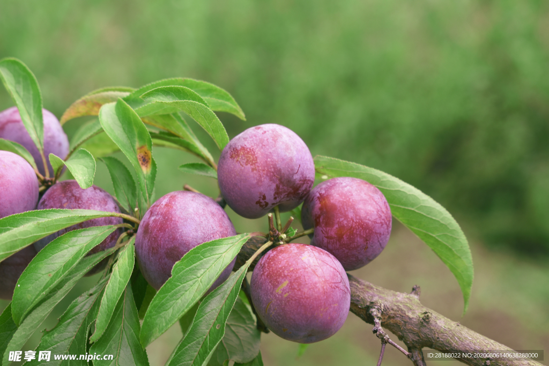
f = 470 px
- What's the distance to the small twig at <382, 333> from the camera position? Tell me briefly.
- Around 19.0 centimeters.
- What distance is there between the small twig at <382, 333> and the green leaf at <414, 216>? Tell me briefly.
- Looks like 6.9 centimeters.
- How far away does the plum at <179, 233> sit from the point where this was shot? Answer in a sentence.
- I'd estimate 19.4 centimeters.
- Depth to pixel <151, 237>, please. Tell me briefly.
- 19.5 centimeters.
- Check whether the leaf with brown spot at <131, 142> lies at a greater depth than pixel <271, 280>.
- Yes.
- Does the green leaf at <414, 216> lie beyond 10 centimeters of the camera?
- Yes.
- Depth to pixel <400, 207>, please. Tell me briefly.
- Estimated at 23.6 centimeters.
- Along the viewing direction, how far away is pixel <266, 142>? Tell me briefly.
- Somewhere near 20.7 centimeters.
